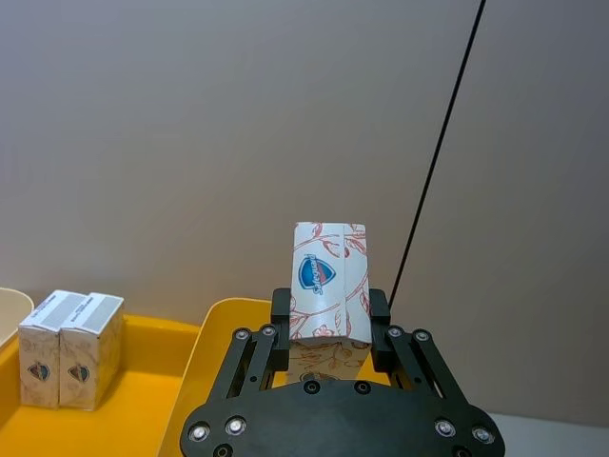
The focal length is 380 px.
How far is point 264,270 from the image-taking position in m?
0.410

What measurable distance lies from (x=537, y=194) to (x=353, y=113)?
0.677 ft

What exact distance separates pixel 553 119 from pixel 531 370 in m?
0.308

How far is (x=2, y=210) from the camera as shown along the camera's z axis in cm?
37.8

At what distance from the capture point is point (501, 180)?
1.220 ft

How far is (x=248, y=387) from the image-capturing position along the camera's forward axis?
126mm

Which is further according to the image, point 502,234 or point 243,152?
point 502,234

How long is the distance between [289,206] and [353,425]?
0.936 feet

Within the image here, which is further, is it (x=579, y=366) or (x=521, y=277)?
(x=579, y=366)

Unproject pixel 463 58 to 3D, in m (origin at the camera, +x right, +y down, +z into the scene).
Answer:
(0.140, -0.151, 0.330)

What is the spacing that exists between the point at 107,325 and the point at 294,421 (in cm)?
31.1

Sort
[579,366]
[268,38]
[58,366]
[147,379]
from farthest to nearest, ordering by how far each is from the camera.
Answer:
[579,366] → [147,379] → [58,366] → [268,38]

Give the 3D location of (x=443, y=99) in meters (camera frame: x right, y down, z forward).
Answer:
(0.127, -0.119, 0.343)

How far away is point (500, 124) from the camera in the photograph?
0.351 meters

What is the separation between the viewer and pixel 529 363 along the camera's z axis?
0.460 metres

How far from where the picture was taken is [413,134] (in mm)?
355

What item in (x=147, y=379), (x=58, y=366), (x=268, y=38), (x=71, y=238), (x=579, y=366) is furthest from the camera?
(x=579, y=366)

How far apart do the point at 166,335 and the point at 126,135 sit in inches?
8.66

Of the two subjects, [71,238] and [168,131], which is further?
[71,238]

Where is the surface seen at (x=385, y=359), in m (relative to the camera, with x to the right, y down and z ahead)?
(0.031, 0.051, 0.146)

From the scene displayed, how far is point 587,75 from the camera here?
33.5 cm

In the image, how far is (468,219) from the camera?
0.388 meters

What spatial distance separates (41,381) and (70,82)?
0.283m
